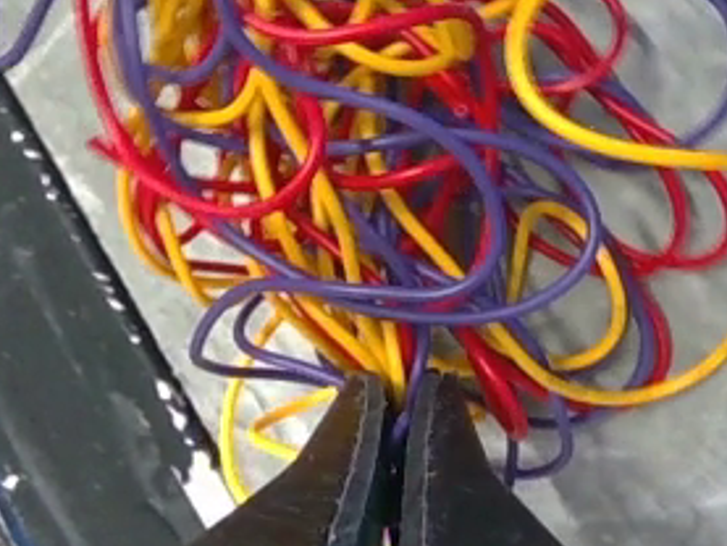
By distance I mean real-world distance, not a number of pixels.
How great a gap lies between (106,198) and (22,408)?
0.06 meters

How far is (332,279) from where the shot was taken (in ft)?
0.48

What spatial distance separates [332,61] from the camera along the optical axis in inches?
5.84

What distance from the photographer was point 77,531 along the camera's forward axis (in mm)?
234

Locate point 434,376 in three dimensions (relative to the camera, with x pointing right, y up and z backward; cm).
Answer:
(1.0, -1.4, -14.2)

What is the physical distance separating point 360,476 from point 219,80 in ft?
0.24

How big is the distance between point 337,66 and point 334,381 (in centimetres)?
5.6

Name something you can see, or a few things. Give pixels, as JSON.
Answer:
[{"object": "cables", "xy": [397, 145]}]

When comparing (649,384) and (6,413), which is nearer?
(649,384)

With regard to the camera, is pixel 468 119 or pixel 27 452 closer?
pixel 468 119

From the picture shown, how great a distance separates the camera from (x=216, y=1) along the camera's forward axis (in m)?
0.14

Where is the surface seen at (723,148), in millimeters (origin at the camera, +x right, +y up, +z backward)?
(53, 18, -147)

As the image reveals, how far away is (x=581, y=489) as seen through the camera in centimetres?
16.7

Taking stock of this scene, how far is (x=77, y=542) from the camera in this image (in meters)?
0.23

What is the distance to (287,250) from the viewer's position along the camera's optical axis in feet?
0.50

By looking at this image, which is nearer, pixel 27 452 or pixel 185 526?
pixel 185 526

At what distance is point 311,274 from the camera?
0.15 m

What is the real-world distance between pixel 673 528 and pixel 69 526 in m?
0.14
